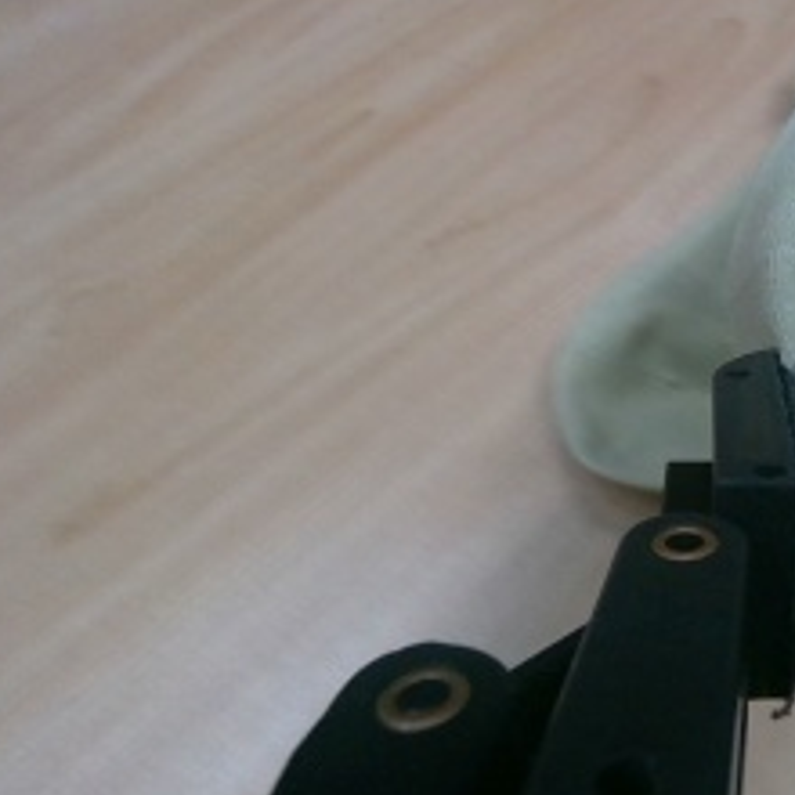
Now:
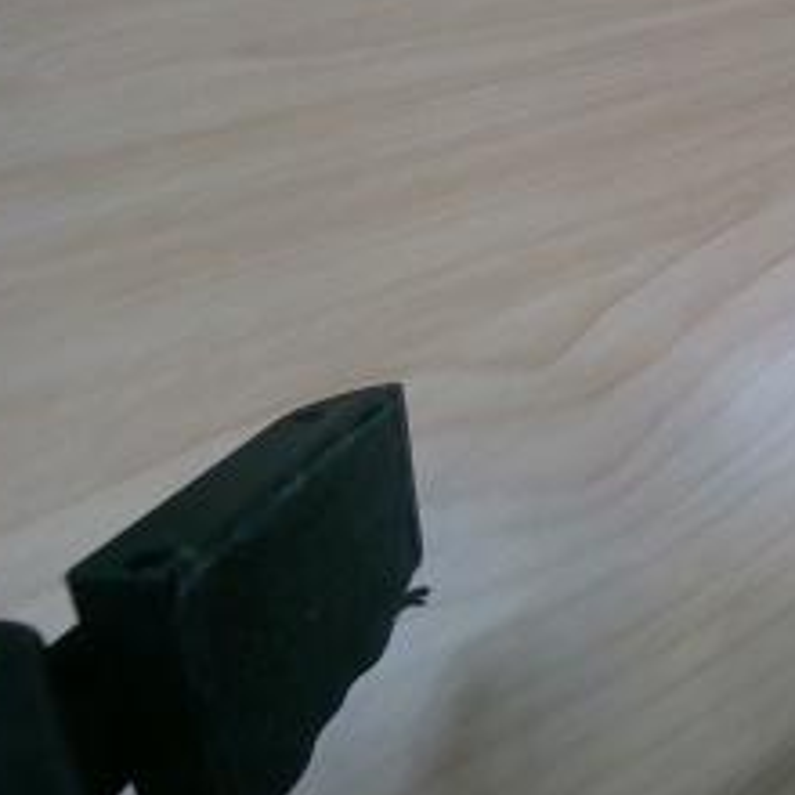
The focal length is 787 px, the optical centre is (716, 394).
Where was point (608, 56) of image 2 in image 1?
[69, 672]
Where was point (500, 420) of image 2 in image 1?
out of view
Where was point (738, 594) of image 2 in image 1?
out of view
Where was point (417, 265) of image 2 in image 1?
out of view
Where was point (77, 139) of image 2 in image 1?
out of view
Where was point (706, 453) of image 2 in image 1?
out of view
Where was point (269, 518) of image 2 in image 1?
on the gripper
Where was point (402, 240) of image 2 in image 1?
out of view
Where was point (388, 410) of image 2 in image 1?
on the gripper
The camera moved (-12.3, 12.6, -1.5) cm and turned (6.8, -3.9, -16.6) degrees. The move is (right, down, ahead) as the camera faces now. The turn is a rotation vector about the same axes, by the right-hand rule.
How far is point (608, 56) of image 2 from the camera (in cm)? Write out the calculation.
Same point in image 1: (69, 672)
Lens distortion: small
Corrected for the turn = (69, 672) rotated by (-6.8, 3.9, 16.6) degrees = (71, 572)
Parallax in x = 71 - 608 = -537 px
Pixels from centre = 71 - 716 = -645 px
Depth = (focal length * move right - pixels from centre * move ahead) / parallax = (787 * (-12.3) - (-645) * (-1.5)) / (-537) = (-9680.1 - 967.5) / (-537) = -10647.6 / (-537) = 19.8 cm
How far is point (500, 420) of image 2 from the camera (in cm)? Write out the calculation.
Same point in image 1: out of view, so can't triangulate
Depth by eye ~ 13.5 cm
